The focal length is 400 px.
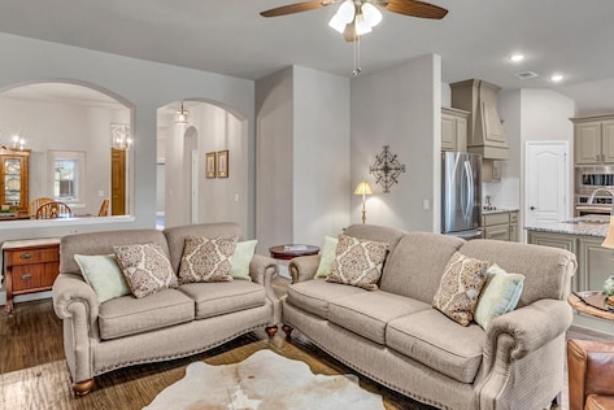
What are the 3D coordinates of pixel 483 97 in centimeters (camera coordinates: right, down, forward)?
(287, -174, 624)

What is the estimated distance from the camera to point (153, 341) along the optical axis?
121 inches

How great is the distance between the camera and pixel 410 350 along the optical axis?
2.36 meters

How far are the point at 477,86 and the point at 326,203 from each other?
3.03 meters

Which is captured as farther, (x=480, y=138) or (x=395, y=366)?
(x=480, y=138)

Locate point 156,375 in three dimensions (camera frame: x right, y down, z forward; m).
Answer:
(-1.06, 1.22, 3.08)

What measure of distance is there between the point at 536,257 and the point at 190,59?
471 cm

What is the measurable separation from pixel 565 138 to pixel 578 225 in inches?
126

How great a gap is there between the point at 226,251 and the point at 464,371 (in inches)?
89.8

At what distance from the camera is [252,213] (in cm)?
642

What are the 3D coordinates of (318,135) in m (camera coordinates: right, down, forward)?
(0.18, -0.99, 5.74)

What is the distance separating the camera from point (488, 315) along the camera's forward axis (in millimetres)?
2289

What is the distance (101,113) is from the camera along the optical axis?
922 centimetres

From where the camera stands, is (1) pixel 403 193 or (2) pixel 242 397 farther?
(1) pixel 403 193

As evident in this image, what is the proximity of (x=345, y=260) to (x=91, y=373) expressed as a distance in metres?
1.94

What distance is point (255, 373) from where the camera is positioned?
3014 millimetres

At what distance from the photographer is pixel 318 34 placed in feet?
14.0

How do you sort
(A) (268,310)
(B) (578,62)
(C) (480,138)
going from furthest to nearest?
(C) (480,138)
(B) (578,62)
(A) (268,310)

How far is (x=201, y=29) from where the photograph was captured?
4.28 m

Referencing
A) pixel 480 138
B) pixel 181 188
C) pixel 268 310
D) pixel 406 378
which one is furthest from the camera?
pixel 181 188

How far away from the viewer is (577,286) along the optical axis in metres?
3.83

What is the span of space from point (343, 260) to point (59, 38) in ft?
13.3

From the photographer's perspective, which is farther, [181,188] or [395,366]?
[181,188]
